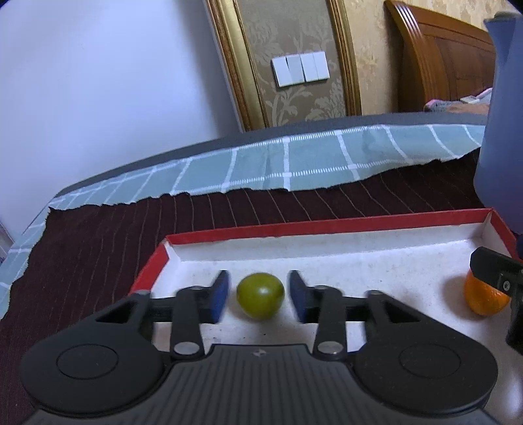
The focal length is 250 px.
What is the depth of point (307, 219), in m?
0.249
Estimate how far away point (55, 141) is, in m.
0.647
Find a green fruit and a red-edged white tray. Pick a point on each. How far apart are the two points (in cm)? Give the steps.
Green fruit: at (260, 293), depth: about 14.6 cm
Red-edged white tray: at (413, 257), depth: about 17.6 cm
Offset in the image plane: about 12.9 cm
Depth offset = 17.6 - 14.6 = 3.0 cm
Distance = sqrt(offset in the image plane^2 + depth offset^2) = sqrt(12.9^2 + 3.0^2) = 13.2 cm
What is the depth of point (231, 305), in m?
0.187
